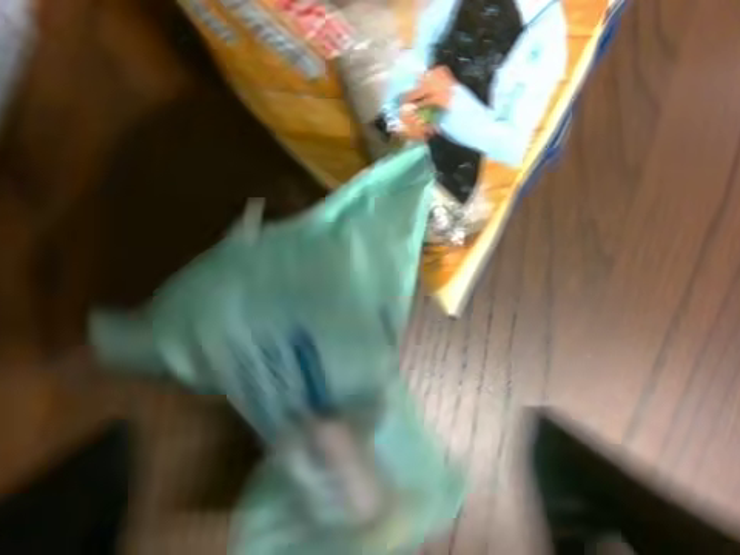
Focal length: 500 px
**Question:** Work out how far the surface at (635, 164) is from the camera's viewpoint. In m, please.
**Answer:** 0.208m

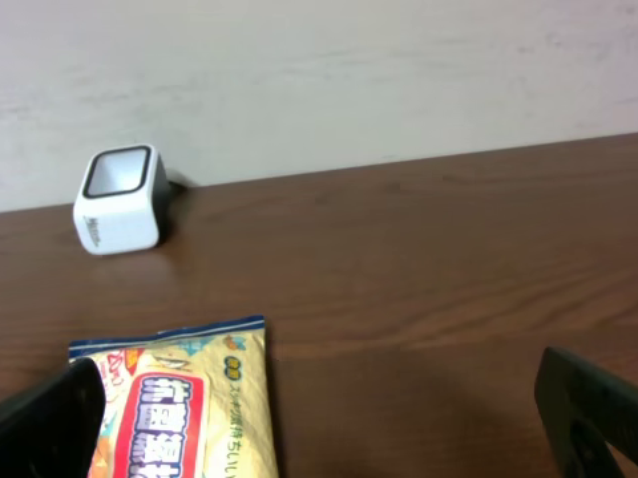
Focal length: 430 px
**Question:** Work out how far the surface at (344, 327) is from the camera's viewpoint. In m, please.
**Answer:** 0.348m

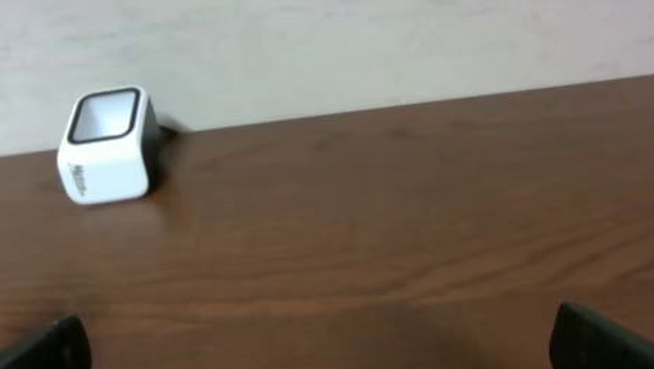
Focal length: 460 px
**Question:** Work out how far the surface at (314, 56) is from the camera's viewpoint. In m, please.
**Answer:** 0.575m

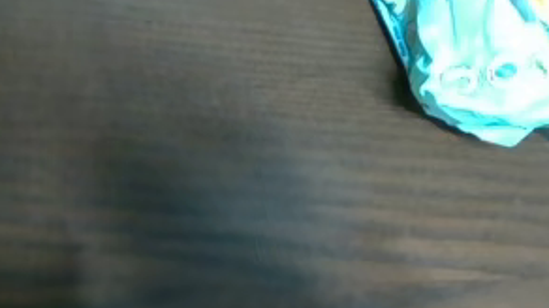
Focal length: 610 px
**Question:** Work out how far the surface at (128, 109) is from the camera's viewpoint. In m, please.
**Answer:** 0.207m

